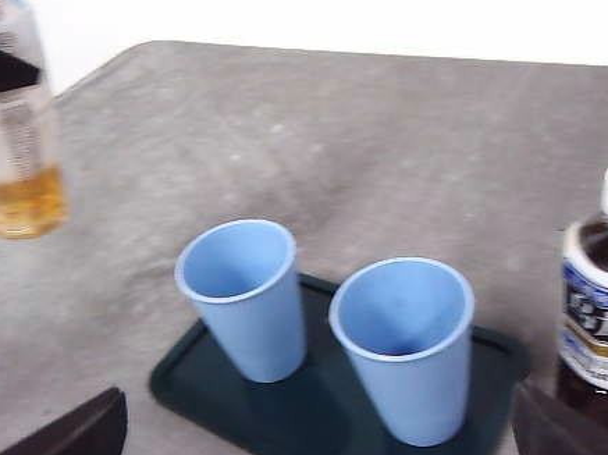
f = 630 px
- Euclidean distance to the dark tray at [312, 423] from fingertips: 33.5 cm
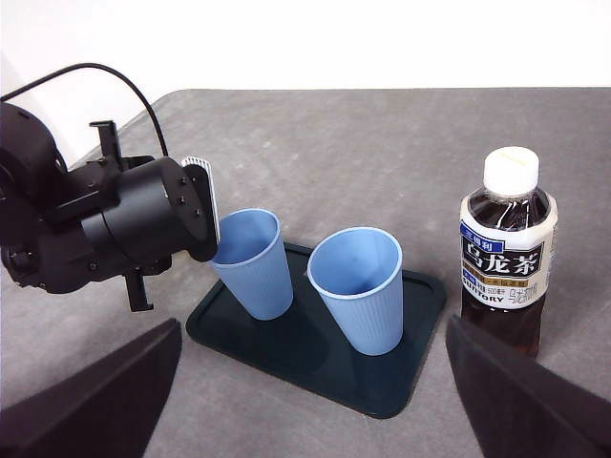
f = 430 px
- Euclidean distance to the white ribbed cap from fingertips: 19.6 cm
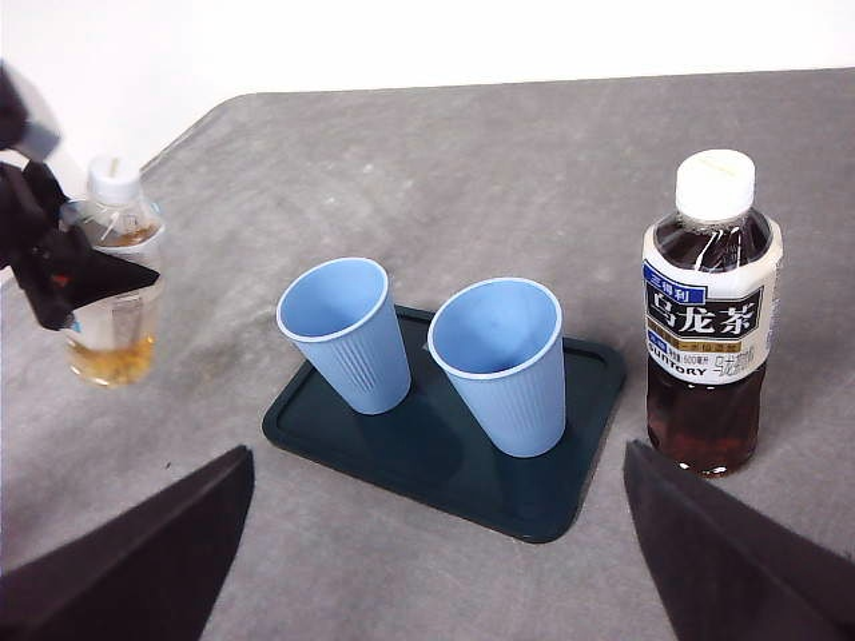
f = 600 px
- Euclidean distance to the dark bottle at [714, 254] from fingertips: 19.3 cm
